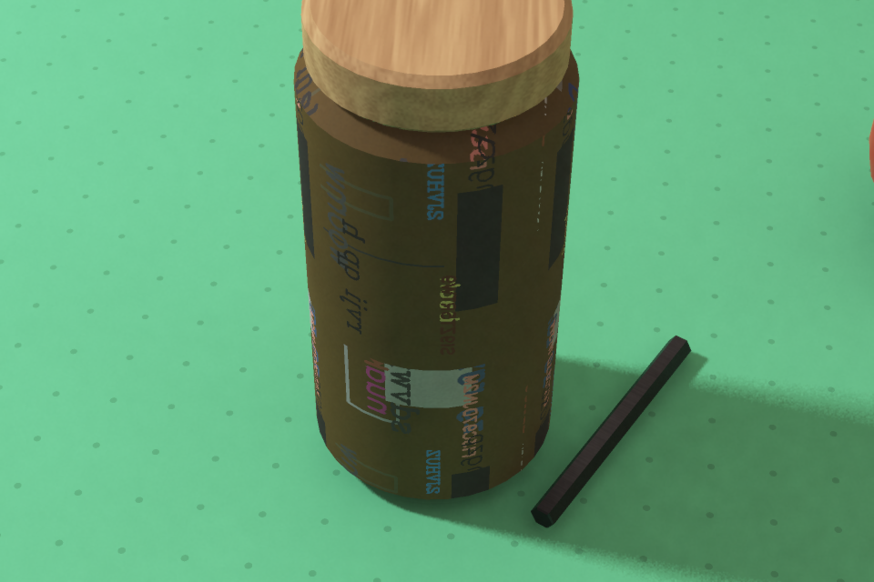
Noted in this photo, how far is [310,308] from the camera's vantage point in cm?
40.9

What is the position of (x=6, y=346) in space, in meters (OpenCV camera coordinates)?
(-0.126, 0.016, 0.471)

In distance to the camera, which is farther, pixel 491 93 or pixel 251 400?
pixel 251 400

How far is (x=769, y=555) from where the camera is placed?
41.9cm

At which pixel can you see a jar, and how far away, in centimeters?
[435, 232], 35.7 centimeters

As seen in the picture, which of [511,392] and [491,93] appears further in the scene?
[511,392]

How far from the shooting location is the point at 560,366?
0.47 meters

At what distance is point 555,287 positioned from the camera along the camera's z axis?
396 millimetres

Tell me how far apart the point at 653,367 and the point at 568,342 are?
0.094 feet

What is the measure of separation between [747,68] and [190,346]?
229 mm

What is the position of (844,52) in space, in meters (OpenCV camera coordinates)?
(0.147, -0.086, 0.579)

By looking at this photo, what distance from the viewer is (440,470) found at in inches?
16.36

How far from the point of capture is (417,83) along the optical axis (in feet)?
1.09

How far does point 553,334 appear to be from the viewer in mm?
411

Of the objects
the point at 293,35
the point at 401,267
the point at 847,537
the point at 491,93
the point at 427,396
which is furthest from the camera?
the point at 293,35

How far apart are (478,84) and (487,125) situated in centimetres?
1.2

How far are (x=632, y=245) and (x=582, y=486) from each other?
102 mm

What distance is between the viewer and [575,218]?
0.51 metres
